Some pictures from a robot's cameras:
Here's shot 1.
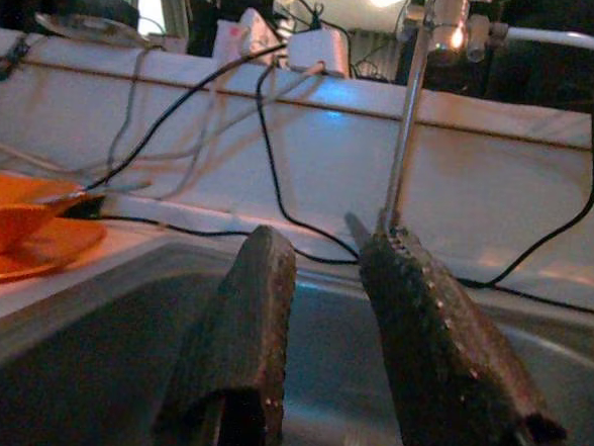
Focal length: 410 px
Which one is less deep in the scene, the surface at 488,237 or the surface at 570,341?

The surface at 570,341

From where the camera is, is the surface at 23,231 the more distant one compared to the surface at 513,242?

Nope

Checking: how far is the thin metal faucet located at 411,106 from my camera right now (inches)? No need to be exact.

Approx. 17 in

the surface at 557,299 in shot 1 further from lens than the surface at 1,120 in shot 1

Nope

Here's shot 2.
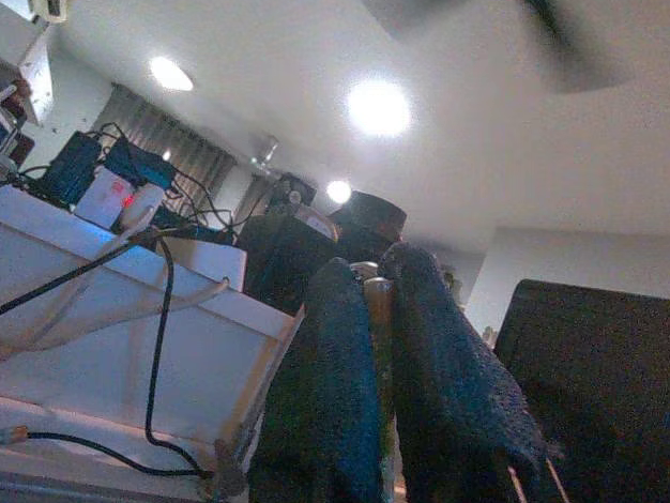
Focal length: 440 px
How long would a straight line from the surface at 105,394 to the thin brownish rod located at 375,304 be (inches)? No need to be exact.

Approx. 19 in

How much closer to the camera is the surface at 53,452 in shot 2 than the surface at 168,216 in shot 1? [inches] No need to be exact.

4 in

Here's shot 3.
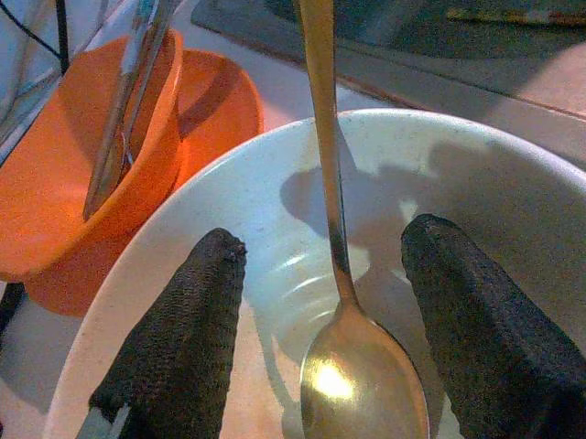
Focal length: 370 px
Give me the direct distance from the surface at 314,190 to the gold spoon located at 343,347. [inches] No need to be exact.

Approx. 2 in

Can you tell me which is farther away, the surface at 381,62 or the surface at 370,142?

The surface at 381,62

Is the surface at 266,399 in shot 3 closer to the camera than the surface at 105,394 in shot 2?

Yep

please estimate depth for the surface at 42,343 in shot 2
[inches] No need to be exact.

Approx. 17 in

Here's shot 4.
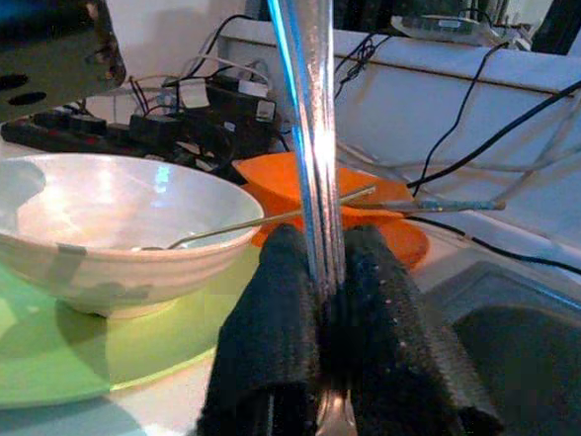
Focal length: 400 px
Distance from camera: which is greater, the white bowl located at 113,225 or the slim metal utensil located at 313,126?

The white bowl

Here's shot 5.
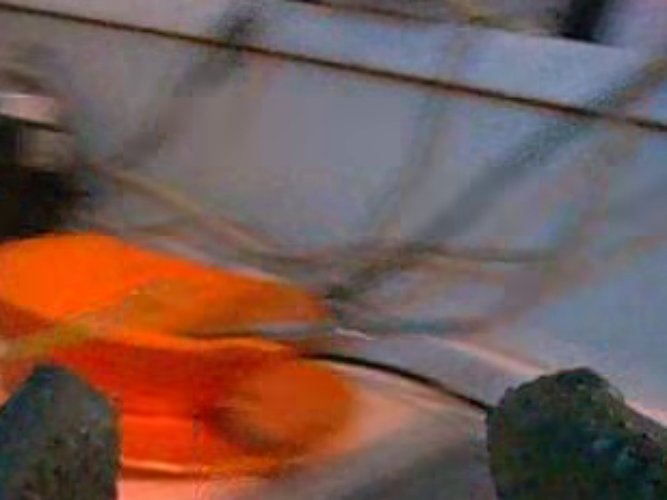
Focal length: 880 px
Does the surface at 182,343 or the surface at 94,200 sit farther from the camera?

The surface at 94,200

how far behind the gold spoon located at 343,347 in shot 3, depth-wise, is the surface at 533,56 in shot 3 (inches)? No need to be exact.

Approx. 2 in

